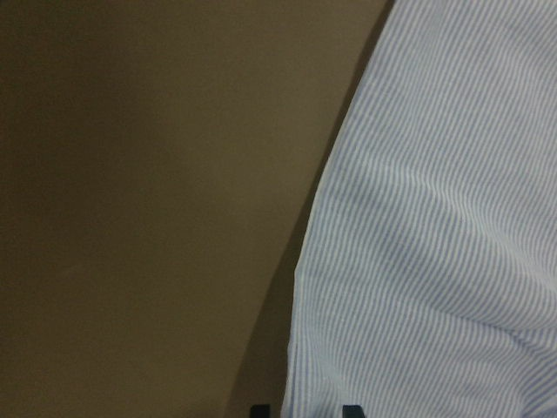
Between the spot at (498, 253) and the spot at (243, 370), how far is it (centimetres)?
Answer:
~11.9 centimetres.
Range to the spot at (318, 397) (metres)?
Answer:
~0.160 metres.
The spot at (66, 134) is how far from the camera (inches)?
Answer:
~6.1 inches.
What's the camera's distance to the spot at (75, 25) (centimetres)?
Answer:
~15.2 centimetres.
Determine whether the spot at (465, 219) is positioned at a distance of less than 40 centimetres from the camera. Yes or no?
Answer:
Yes.
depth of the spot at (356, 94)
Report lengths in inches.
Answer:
~6.5 inches.
